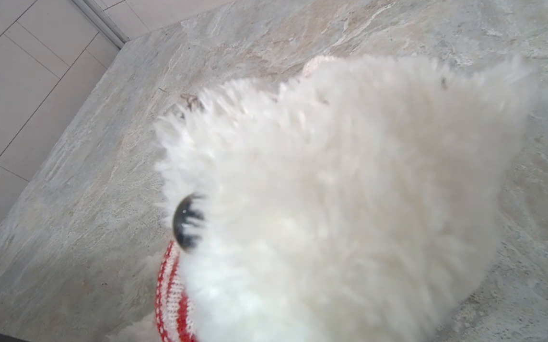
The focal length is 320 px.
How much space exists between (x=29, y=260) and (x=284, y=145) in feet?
1.83

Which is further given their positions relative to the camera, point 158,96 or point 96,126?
point 96,126

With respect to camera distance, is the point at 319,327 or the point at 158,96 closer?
the point at 319,327

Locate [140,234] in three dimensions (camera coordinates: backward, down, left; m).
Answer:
(-0.404, 0.070, 0.157)

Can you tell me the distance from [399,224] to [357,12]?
1.380 ft

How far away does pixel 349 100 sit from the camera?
0.08 meters

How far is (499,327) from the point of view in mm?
193

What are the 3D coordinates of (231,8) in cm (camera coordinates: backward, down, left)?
(-62.4, -29.8, 8.3)

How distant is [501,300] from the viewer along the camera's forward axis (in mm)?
199

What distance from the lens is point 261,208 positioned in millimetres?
73

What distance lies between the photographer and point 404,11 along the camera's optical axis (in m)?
0.38

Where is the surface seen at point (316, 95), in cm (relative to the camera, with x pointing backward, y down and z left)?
(-8.2, -1.8, -1.1)

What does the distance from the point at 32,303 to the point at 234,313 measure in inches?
19.25

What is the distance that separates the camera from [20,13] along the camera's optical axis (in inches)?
27.26

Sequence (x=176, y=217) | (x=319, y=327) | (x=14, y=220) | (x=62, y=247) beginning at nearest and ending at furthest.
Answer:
(x=319, y=327), (x=176, y=217), (x=62, y=247), (x=14, y=220)

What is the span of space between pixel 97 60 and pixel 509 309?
35.97 inches

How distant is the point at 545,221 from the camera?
0.676 feet

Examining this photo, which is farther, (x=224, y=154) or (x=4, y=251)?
(x=4, y=251)

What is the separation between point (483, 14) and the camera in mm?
317

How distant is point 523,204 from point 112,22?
0.91m

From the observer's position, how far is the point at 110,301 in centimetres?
37.1

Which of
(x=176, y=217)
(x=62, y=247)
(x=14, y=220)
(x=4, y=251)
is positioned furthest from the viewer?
(x=14, y=220)

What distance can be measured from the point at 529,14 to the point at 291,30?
29.6 centimetres
